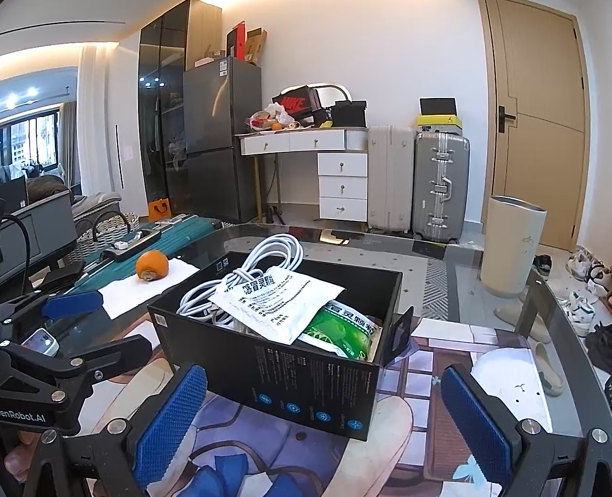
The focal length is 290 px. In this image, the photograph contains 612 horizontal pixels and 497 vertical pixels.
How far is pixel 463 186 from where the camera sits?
1544 mm

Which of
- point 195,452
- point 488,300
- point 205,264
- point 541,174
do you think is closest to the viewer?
point 195,452

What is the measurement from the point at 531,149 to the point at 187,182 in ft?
9.86

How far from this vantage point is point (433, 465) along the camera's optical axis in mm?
130

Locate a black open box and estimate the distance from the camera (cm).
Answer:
(292, 374), 15.6 cm

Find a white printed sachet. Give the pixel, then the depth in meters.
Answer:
[273, 300], 0.197 meters

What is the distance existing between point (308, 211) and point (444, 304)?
2.15m

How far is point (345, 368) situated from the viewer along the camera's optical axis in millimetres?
139

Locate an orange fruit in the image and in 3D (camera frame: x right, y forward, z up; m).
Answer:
(151, 265), at (-0.244, 0.403, -0.020)

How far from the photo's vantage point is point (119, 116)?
8.438 ft

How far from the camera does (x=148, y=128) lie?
2498 millimetres

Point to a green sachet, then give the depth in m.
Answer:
(343, 332), 0.185 m

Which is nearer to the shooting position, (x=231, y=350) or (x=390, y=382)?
(x=231, y=350)

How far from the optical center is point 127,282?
414 mm

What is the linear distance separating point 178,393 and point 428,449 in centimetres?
16.4

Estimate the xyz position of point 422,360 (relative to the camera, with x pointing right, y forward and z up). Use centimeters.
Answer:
(10.5, 22.8, -9.9)

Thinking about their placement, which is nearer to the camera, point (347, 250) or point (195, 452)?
point (195, 452)

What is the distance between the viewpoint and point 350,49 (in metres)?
1.91

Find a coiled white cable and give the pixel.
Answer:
(259, 263)

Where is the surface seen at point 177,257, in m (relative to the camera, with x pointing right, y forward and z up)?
(-0.251, 0.519, -0.011)

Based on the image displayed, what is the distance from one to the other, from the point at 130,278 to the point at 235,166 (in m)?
1.88

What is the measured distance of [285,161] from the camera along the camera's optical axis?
2.47m
